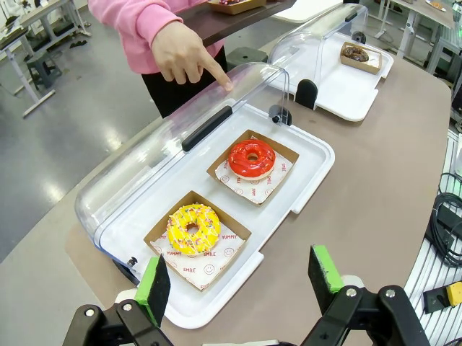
(1) quick depth q: does the yellow donut located at (199,215) need to go farther from the cam or closer to the cam to get to the cardboard tray located at (364,66)? Return JSON.
Solution: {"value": "farther"}
(2) Taking the yellow donut located at (199,215) as the reference point, is the cardboard tray located at (364,66) to the right or to the left in the picture? Return JSON.
Solution: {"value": "right"}
(3) If the red-glazed donut located at (250,158) stays put, which way does the cardboard tray located at (364,66) go to reach it, right or left? Return JSON.
Solution: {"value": "left"}
(4) Is the red-glazed donut located at (250,158) narrow enough for fingers limited to a 4.8 inches opening? Return JSON.
Solution: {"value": true}
(5) To get to the red-glazed donut located at (250,158), does the yellow donut located at (199,215) need to travel up or down in the frame? Return JSON.
Solution: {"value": "up"}
(6) if the fingers only open to 3 inches, is the yellow donut located at (199,215) too wide for them? Return JSON.
Solution: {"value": true}
